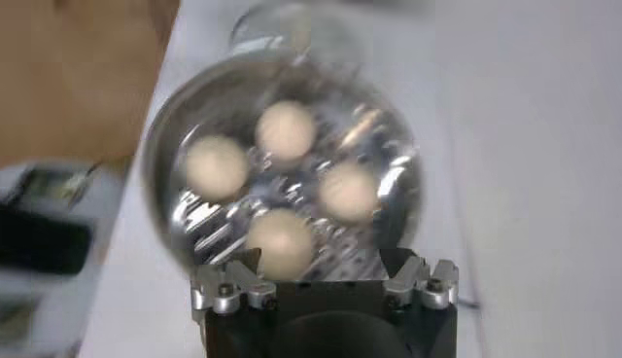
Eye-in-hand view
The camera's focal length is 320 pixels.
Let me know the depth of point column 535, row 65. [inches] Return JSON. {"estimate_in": 32.0}
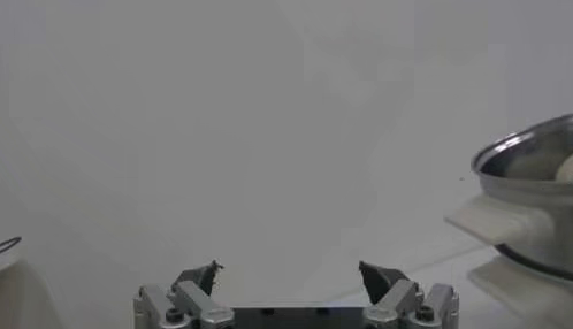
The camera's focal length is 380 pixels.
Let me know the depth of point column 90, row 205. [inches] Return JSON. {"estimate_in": 25.3}
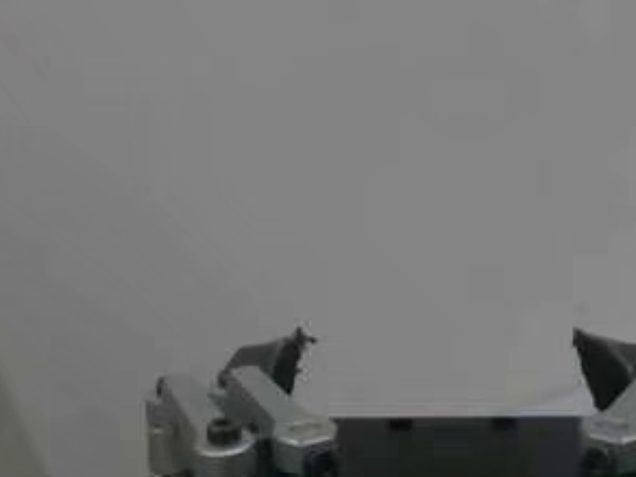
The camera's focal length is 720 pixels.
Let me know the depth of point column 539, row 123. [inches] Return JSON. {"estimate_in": 24.4}
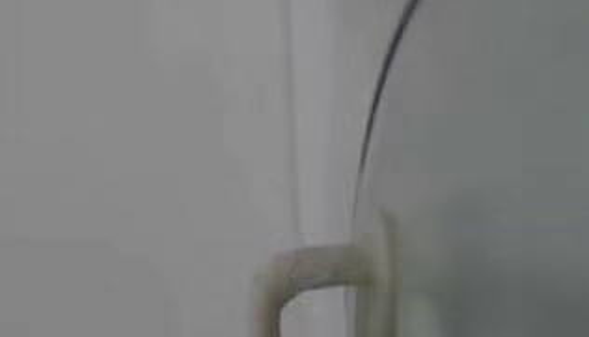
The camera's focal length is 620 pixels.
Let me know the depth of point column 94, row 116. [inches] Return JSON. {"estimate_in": 20.5}
